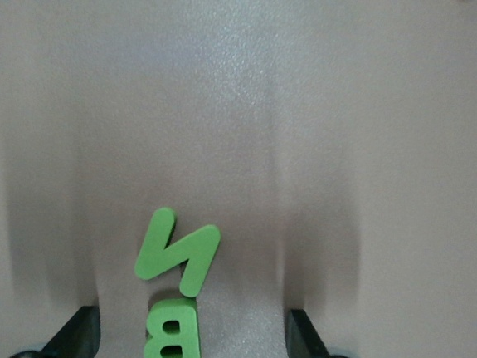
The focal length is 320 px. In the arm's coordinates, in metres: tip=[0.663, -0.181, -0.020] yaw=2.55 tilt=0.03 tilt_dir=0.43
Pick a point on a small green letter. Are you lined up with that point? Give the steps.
Small green letter: pixel (172, 350)
Where the gripper would land: (194, 324)
Offset right in the image ≈ -0.008 m
Offset up in the image ≈ -0.002 m
Image right, in the arm's axes = (cos(yaw), sin(yaw)) = (cos(2.55), sin(2.55)) = (-0.830, 0.558)
Image up, in the arm's axes = (-sin(yaw), cos(yaw)) = (-0.558, -0.830)
Move = offset right * image right + offset up * image up = -0.008 * (-0.830, 0.558) + (-0.002) * (-0.558, -0.830) = (0.008, -0.003) m
Goal = tip + move = (0.663, -0.181) + (0.008, -0.003) = (0.671, -0.184) m
Length of the move = sqrt(0.008^2 + (-0.003)^2) = 0.009 m
Lined up (within 0.02 m)? 0.009 < 0.02, so yes
